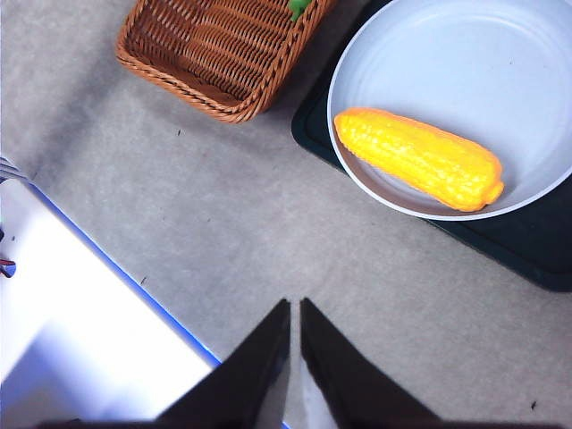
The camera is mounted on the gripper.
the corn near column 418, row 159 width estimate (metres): 0.047
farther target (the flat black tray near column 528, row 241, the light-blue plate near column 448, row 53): light-blue plate
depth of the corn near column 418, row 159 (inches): 11.5
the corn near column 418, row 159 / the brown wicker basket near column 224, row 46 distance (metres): 0.249
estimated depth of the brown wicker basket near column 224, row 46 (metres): 0.423
